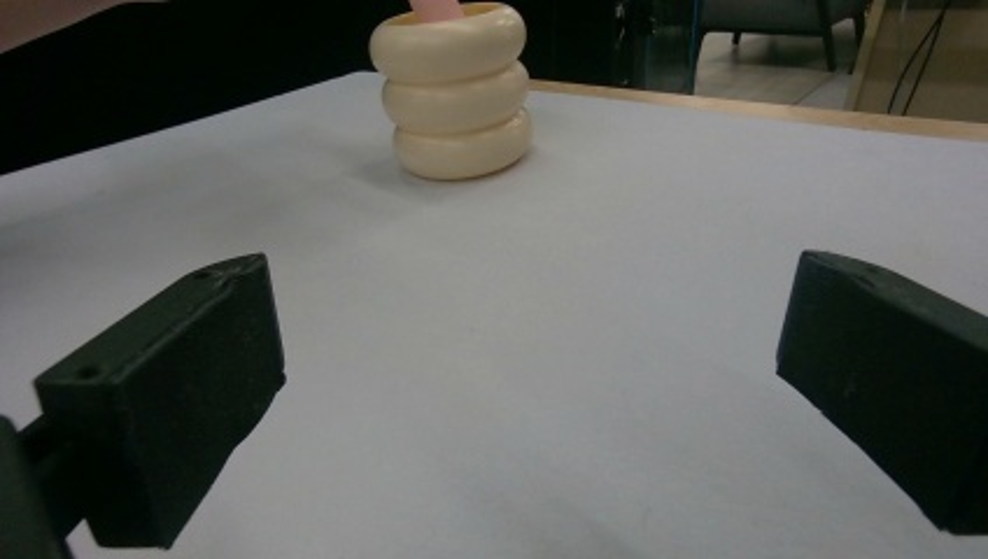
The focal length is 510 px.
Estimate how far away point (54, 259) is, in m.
0.323
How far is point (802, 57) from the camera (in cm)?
309.2
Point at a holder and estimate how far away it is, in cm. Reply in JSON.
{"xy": [460, 89], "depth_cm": 31.4}
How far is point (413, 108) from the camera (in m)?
0.322
